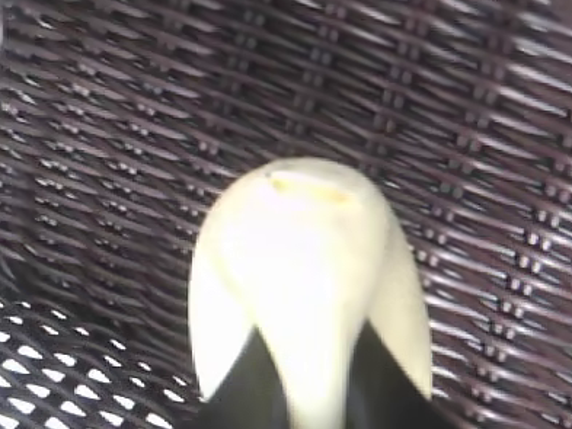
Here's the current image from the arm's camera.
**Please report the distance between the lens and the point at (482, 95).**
18.4 centimeters.

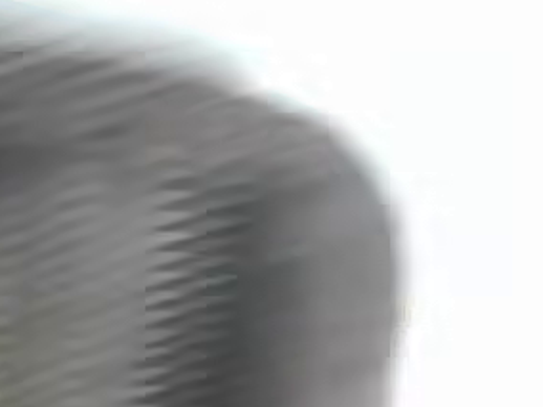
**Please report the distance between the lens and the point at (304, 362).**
28.6 centimeters.

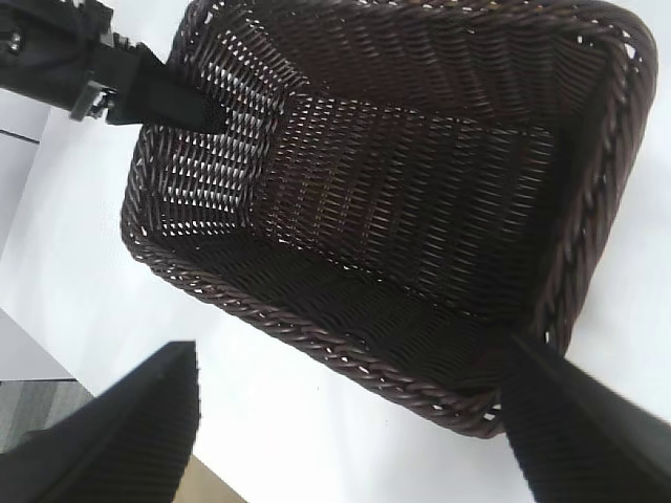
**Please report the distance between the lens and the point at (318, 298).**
32.5 centimeters.

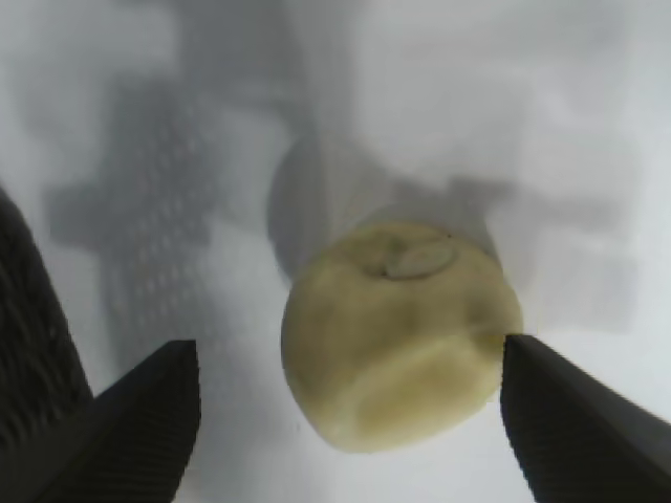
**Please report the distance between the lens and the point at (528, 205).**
16.0 centimeters.

